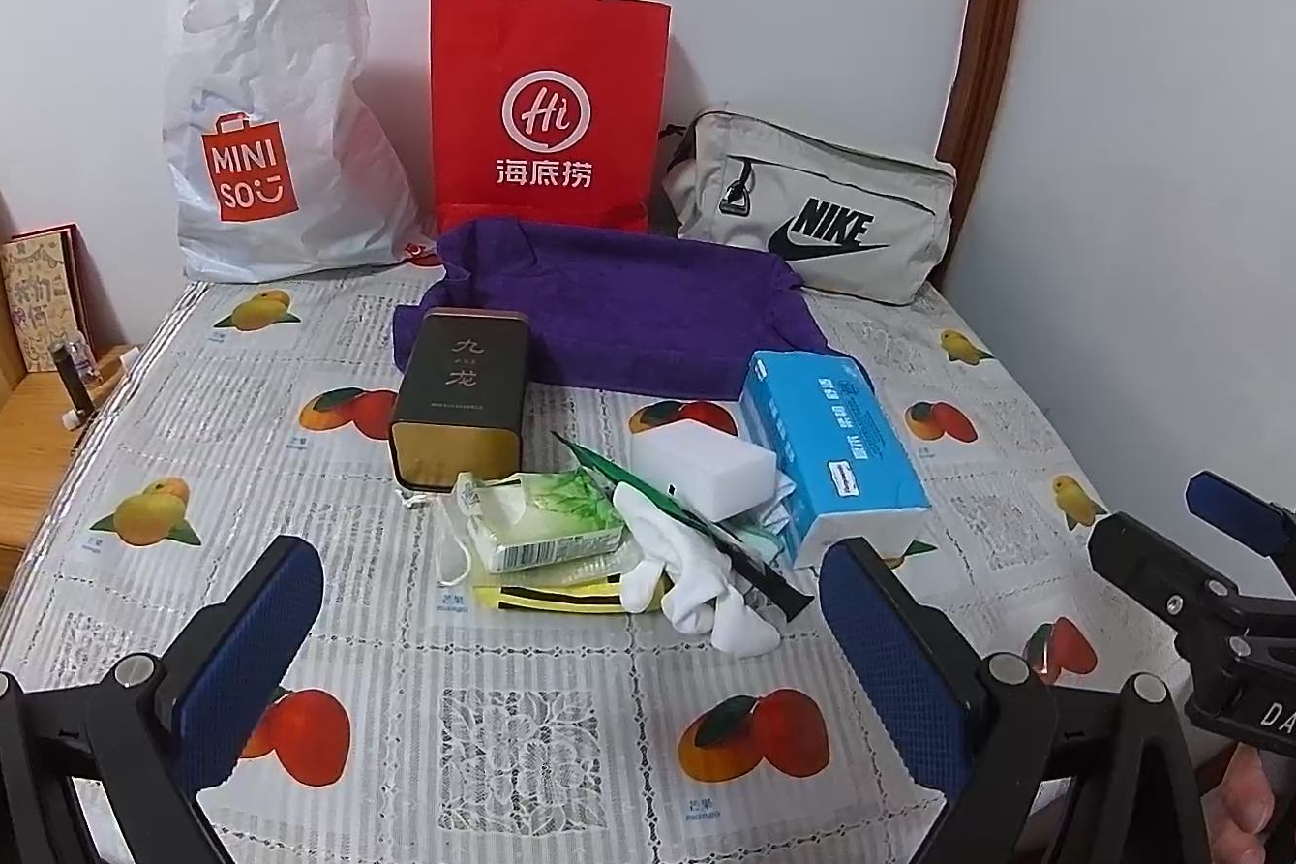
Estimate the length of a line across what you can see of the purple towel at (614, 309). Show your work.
Real span ≈ 34.4 cm
Edges: (429, 290), (821, 332)
Apparent span = √((821 - 429)² + (332 - 290)²) = 394 px
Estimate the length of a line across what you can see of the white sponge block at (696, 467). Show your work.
Real span ≈ 9.2 cm
Edges: (631, 441), (769, 497)
Apparent span = √((769 - 631)² + (497 - 441)²) = 149 px
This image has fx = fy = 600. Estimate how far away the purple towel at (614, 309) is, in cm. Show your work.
Distance = focal length × real span / apparent span = 600 × 34.4 / 394 = 52.4 cm
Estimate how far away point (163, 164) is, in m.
0.601
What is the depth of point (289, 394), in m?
0.430
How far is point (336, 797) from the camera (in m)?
0.211
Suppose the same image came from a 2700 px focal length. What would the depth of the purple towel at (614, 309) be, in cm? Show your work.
Distance = focal length × real span / apparent span = 2700 × 34.4 / 394 = 235.7 cm
